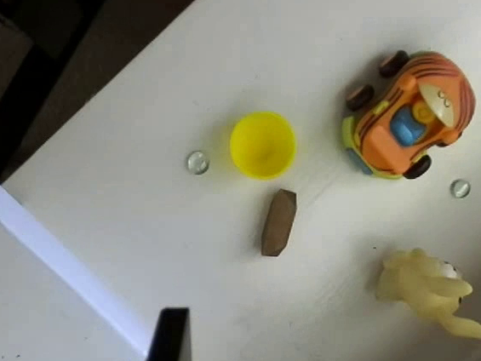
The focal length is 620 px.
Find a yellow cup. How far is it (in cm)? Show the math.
Pixel: (260, 142)
Edges: (263, 111), (263, 179)
Span in pixels = 179 - 111 = 68 px
Actual span ~ 6.3 cm
Depth = focal length * actual span / span in pixels = 620 * 6.3 / 68 = 57.4 cm
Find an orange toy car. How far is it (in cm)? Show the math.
Pixel: (420, 117)
Edges: (371, 174), (447, 59)
Span in pixels = sqrt((447 - 371)**2 + (174 - 59)**2) = 138 px
Actual span ~ 13.0 cm
Depth = focal length * actual span / span in pixels = 620 * 13.0 / 138 = 58.4 cm
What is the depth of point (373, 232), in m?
0.621
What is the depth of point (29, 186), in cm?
55.9
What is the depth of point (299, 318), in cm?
61.8
